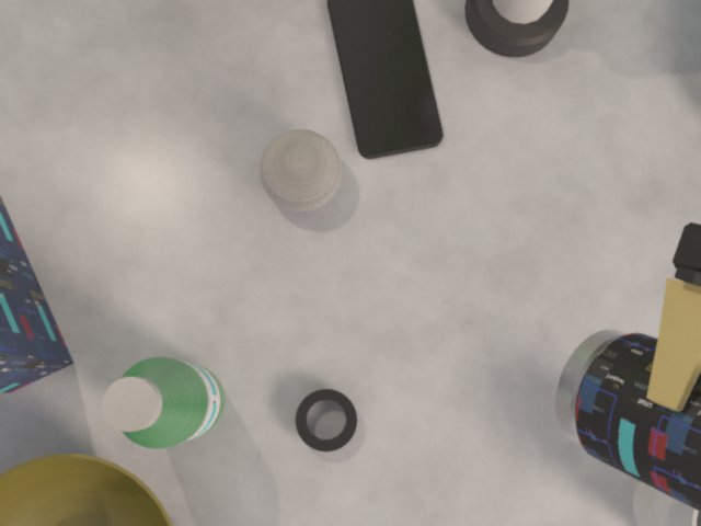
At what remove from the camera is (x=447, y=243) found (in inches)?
29.13

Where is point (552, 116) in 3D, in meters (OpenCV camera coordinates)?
(0.176, -0.127, 0.761)

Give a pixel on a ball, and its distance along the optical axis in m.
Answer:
(300,170), 0.676 m

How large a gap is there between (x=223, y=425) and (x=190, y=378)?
6.00 inches

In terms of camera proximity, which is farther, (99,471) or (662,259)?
(662,259)

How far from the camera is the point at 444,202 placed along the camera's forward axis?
74.5 centimetres

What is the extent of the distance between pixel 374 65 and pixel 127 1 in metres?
0.22

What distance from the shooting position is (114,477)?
2.193 ft

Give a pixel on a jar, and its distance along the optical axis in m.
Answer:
(628,418), 0.451 m

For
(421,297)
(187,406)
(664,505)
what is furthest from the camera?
(421,297)

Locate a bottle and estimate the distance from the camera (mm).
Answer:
(164, 402), 511 mm

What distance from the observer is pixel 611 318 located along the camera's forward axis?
73.7 centimetres

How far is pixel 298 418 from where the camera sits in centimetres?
69.4

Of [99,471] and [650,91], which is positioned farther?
[650,91]

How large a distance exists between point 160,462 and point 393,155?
320 millimetres

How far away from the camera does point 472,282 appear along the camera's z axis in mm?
736

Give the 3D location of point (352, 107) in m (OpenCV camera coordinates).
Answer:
(0.001, -0.132, 0.745)

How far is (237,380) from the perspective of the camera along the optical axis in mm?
715

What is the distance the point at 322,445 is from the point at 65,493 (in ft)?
0.67

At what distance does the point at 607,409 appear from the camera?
46.2 cm
